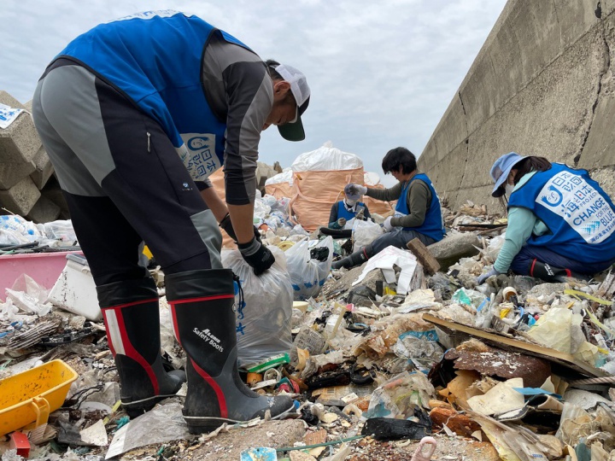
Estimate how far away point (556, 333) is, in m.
1.836
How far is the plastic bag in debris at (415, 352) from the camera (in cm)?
205.9
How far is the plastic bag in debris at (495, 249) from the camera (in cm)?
397.3
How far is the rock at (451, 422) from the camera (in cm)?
143.0
